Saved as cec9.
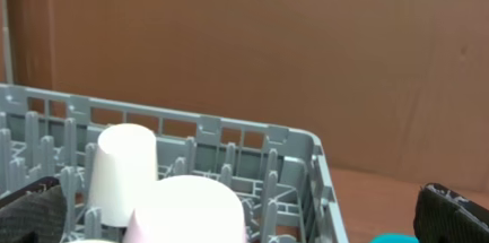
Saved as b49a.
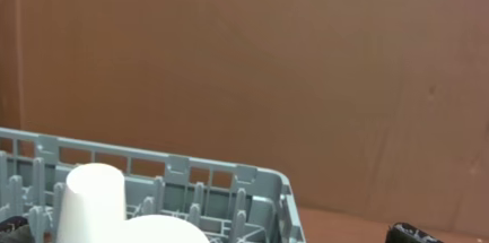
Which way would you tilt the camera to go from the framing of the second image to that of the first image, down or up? down
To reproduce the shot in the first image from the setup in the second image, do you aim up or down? down
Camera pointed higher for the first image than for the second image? no
